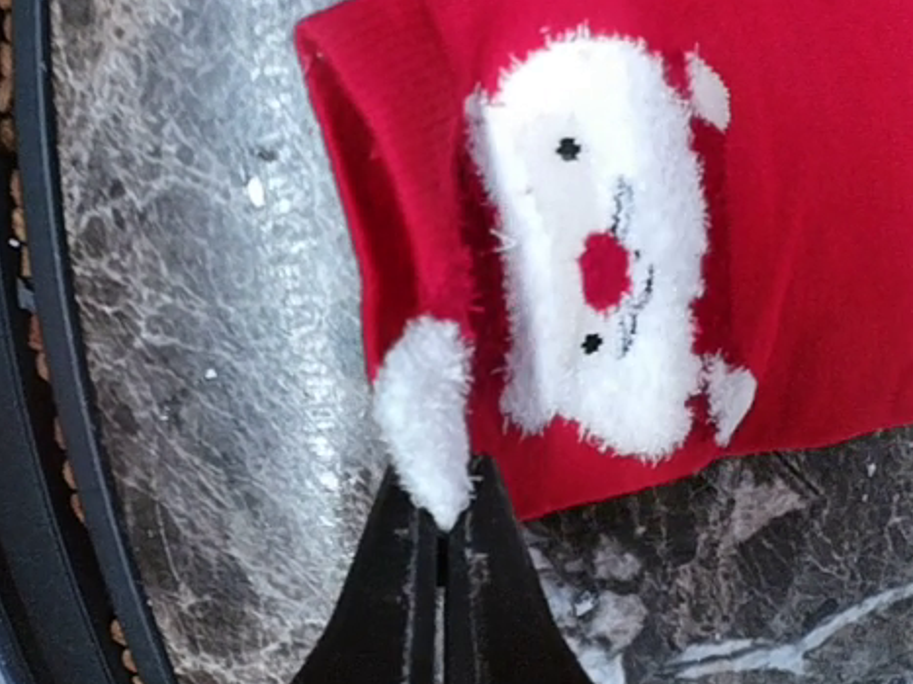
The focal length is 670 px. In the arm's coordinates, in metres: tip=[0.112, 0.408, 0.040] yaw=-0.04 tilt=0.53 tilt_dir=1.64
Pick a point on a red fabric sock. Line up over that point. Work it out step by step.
Red fabric sock: pixel (855, 165)
Spot straight below the gripper: (451, 408)
Error right in the picture ~ 0.065 m
Error up in the picture ~ 0.042 m
Picture right, in the arm's axes = (cos(yaw), sin(yaw)) = (cos(-0.04), sin(-0.04)) = (0.999, -0.040)
Picture up, in the arm's axes = (-sin(yaw), cos(yaw)) = (0.040, 0.999)
Move = error right * picture right + error up * picture up = 0.065 * (0.999, -0.040) + 0.042 * (0.040, 0.999) = (0.067, 0.039) m
Goal = tip + move = (0.112, 0.408) + (0.067, 0.039) = (0.179, 0.447) m
Length of the move = sqrt(0.067**2 + 0.039**2) = 0.078 m
Lined up to begin with (within 0.02 m)? 0.078 >= 0.02, so no
